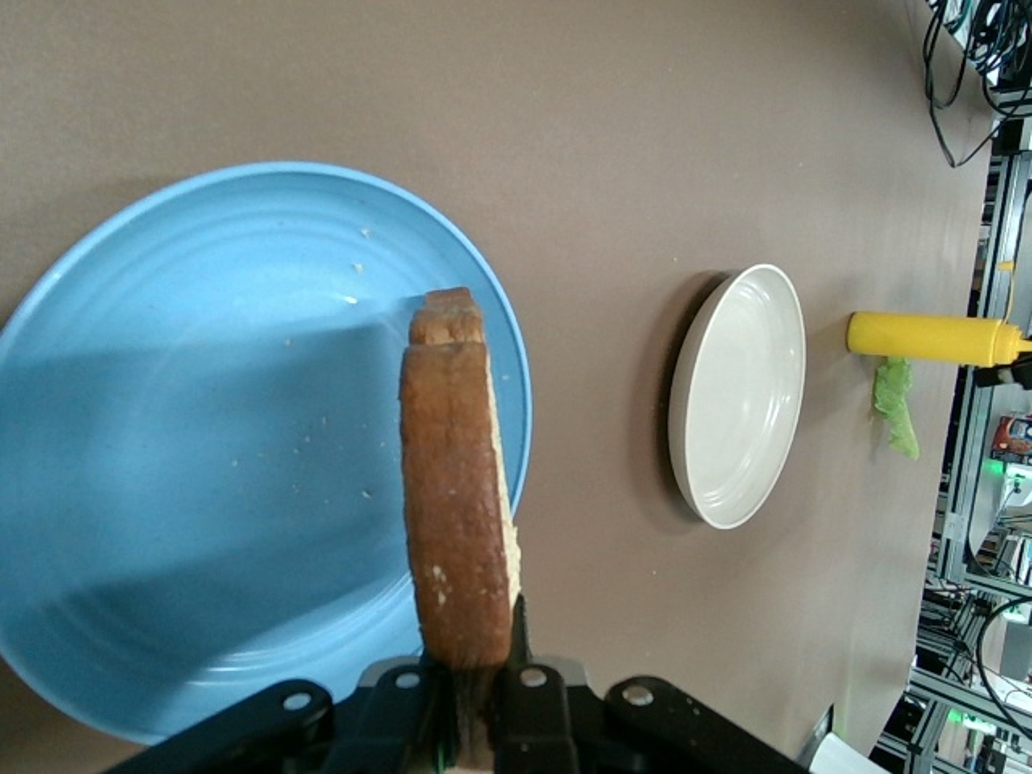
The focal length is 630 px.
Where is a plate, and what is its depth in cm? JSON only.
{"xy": [736, 394], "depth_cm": 48.9}
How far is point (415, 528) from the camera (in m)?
0.11
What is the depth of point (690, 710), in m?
0.11
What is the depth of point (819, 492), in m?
0.70
